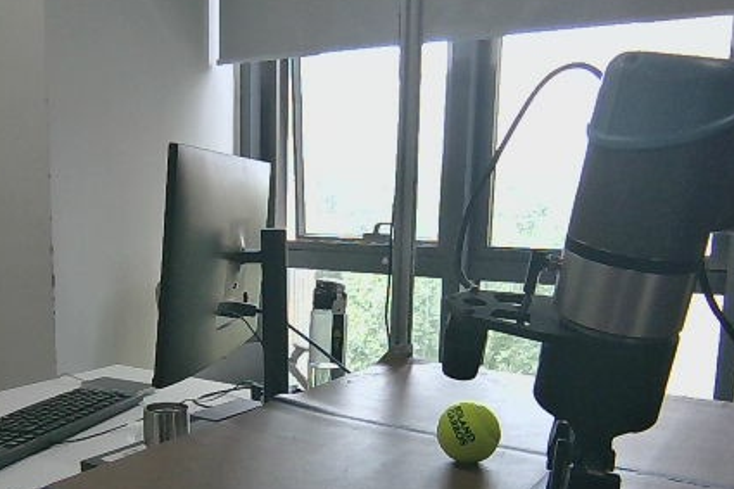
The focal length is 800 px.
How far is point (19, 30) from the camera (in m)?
2.329
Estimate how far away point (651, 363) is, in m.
0.402
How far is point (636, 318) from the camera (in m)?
0.395
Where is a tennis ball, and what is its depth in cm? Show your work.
Pixel: (467, 429)
Edges: (437, 432), (499, 432)
Size in the image = 499 − 437 = 62 px
Physical size ≈ 6.6 cm
Depth = focal length × physical size / size in the image = 800 × 6.6 / 62 = 85.2 cm
